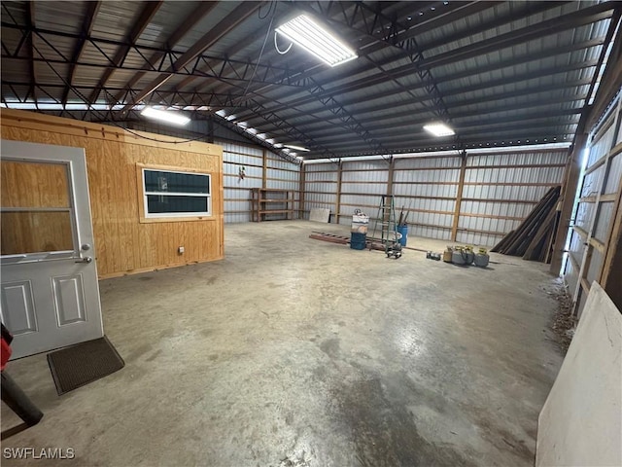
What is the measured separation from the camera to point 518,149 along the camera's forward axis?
8812 mm

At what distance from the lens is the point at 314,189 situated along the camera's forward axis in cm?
1600

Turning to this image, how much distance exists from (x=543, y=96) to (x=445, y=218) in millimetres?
5314

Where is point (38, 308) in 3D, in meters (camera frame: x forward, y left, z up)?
(2.40, 2.72, -0.75)

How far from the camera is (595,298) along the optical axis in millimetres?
1773

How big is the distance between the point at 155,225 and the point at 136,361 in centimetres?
320

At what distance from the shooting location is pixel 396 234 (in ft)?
25.5

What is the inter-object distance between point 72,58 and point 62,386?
7.05 metres

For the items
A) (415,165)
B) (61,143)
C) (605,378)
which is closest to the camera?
(605,378)

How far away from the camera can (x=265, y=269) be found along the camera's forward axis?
216 inches

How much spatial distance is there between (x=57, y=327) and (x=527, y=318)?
602 centimetres

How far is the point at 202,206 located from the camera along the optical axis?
218 inches

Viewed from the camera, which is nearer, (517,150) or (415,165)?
(517,150)

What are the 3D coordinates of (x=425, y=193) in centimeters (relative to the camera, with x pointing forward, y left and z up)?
(1119, -530, 187)

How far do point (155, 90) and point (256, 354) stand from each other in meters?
9.43

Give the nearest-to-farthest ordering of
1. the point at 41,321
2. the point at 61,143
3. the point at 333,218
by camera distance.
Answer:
the point at 41,321, the point at 61,143, the point at 333,218

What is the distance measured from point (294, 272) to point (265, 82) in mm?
5436

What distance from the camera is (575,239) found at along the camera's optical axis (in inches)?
193

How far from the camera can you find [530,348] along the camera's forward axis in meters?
2.87

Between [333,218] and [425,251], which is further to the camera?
[333,218]

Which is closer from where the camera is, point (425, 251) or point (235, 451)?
point (235, 451)

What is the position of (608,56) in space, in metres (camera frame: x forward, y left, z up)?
(4.33, -5.35, 3.17)

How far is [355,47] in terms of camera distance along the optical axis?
4.52 metres
